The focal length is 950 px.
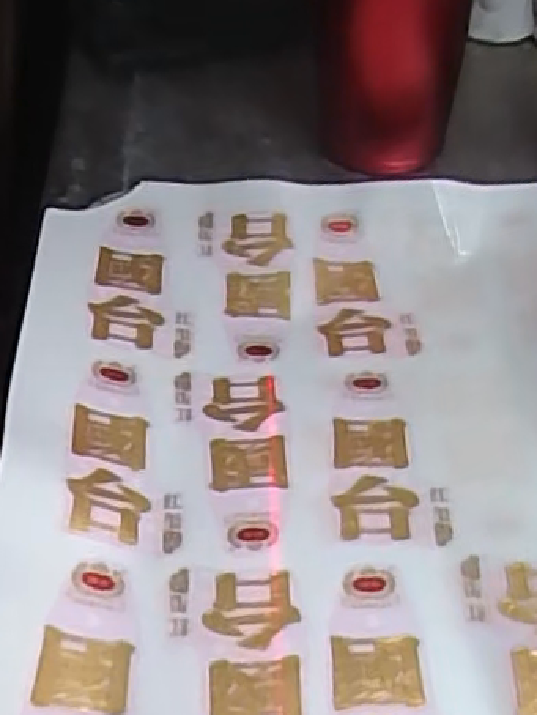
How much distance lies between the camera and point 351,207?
0.488m

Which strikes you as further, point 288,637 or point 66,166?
point 66,166

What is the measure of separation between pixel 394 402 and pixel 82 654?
168mm

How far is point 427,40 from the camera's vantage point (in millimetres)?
513

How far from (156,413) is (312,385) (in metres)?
0.070

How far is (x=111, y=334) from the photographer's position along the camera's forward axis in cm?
42.9

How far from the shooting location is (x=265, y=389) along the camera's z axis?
422 mm

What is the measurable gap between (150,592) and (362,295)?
186 mm

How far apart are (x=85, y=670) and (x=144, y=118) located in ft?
1.175

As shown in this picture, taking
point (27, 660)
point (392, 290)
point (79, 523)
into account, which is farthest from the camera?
point (392, 290)

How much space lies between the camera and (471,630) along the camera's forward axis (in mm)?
341

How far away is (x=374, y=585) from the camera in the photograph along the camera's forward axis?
35.7cm

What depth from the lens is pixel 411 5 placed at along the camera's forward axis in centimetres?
49.5

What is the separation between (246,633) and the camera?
1.122ft

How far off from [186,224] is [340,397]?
0.127 m

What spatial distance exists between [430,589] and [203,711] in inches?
3.66

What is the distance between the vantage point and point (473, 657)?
1.094ft

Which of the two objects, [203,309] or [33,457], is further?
[203,309]

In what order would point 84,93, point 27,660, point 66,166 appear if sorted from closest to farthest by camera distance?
point 27,660 → point 66,166 → point 84,93

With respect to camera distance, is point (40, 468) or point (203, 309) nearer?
point (40, 468)

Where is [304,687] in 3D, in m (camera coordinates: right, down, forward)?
(0.013, 0.112, 0.329)

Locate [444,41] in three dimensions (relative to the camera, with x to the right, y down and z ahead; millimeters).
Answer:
(98, -176, 518)

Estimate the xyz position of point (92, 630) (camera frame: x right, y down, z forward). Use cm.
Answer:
(-6.0, 9.4, 33.6)
